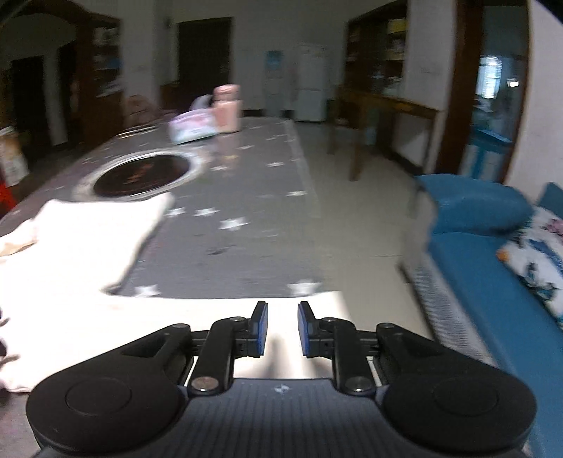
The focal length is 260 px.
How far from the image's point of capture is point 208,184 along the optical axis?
0.401 m

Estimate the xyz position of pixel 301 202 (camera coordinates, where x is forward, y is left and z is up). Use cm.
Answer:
(36.1, -2.8, 5.7)

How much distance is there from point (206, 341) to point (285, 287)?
6.31 inches

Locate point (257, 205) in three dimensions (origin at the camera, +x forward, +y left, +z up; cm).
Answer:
(35.0, 3.2, 5.1)

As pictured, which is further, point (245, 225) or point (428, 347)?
point (245, 225)

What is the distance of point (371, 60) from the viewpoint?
10.165 ft

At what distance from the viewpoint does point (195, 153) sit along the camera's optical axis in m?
0.531

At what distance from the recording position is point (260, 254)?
0.271 meters

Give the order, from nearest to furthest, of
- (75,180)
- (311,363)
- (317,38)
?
1. (311,363)
2. (75,180)
3. (317,38)

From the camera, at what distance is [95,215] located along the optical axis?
0.314m

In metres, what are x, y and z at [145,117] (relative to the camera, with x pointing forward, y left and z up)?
(3.062, 1.946, 1.798)

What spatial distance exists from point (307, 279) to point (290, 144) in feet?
1.406

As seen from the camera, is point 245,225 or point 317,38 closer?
point 245,225

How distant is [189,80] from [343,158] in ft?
11.000

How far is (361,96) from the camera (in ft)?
5.849

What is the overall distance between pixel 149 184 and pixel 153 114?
3.713 metres

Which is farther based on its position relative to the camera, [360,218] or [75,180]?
[360,218]

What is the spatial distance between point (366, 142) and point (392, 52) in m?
1.284

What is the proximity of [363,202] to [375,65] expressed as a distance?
284.1 centimetres

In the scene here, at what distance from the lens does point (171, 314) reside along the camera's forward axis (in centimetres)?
20.1

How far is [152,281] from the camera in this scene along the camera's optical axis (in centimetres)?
23.2

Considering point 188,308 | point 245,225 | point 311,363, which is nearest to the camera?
point 311,363

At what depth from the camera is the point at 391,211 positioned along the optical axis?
167.2cm
